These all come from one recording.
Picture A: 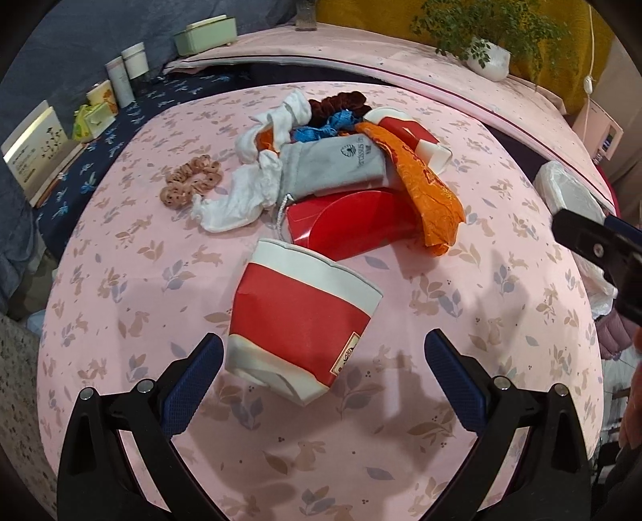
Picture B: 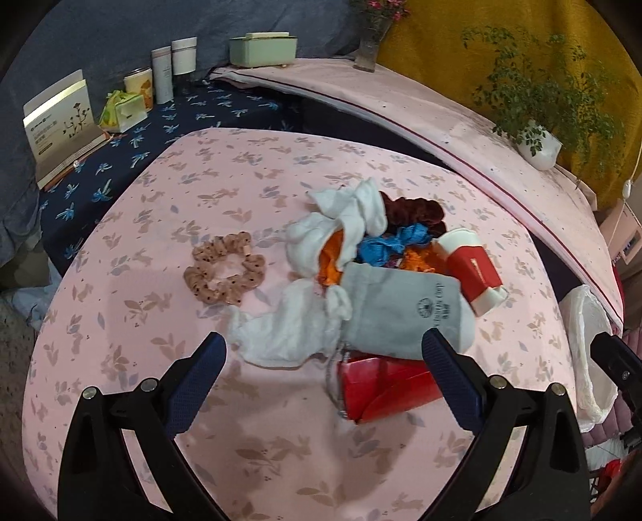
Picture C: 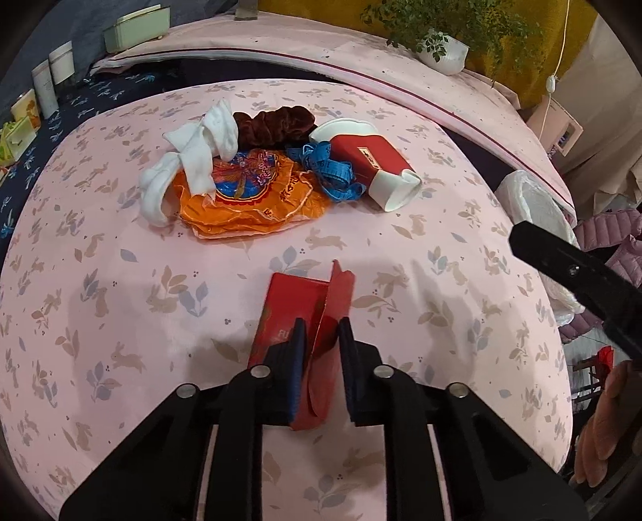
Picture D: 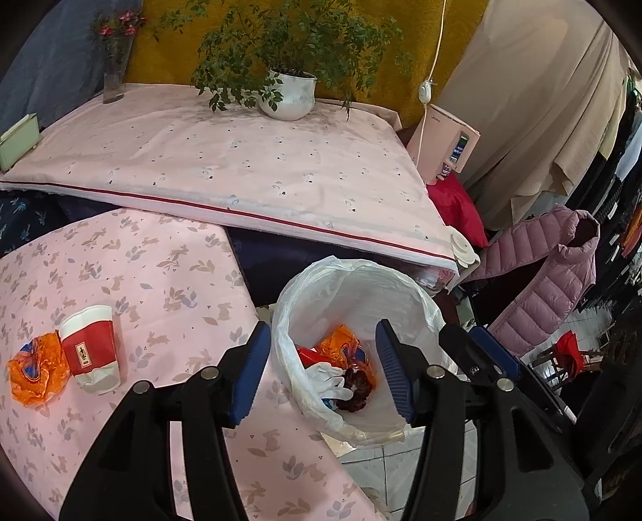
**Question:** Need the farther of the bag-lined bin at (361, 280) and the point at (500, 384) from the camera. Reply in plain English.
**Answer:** Checking the bag-lined bin at (361, 280) against the point at (500, 384), the farther from the camera turns out to be the bag-lined bin at (361, 280).

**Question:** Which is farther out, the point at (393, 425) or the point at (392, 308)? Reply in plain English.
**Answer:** Seen from the camera, of the point at (393, 425) and the point at (392, 308) the further one is the point at (392, 308).

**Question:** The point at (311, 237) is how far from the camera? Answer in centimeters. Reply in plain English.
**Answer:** The image puts the point at (311, 237) at a depth of 37 cm.

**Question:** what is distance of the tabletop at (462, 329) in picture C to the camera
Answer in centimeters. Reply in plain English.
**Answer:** Along the camera's viewing axis, the tabletop at (462, 329) in picture C is 17 cm out.

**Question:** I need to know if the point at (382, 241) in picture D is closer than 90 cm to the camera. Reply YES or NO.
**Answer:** YES

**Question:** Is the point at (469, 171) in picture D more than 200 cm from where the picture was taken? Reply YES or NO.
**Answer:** NO

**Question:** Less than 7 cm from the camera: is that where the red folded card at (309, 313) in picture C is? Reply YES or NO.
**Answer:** NO

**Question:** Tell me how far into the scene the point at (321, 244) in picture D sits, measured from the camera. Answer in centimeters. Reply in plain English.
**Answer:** The distance from the camera to the point at (321, 244) in picture D is 40 cm.

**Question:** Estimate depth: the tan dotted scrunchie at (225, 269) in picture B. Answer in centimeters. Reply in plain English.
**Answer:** The depth of the tan dotted scrunchie at (225, 269) in picture B is 21 cm.

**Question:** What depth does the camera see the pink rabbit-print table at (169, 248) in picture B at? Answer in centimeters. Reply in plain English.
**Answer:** The pink rabbit-print table at (169, 248) in picture B sits 22 cm from the camera.

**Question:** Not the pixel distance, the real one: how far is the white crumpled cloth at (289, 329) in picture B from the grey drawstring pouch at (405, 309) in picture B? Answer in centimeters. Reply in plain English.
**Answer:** The 3D distance between the white crumpled cloth at (289, 329) in picture B and the grey drawstring pouch at (405, 309) in picture B comes to 8 cm.

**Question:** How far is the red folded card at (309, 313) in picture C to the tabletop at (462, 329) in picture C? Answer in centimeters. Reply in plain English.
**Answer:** Between the red folded card at (309, 313) in picture C and the tabletop at (462, 329) in picture C, the distance is 13 cm.

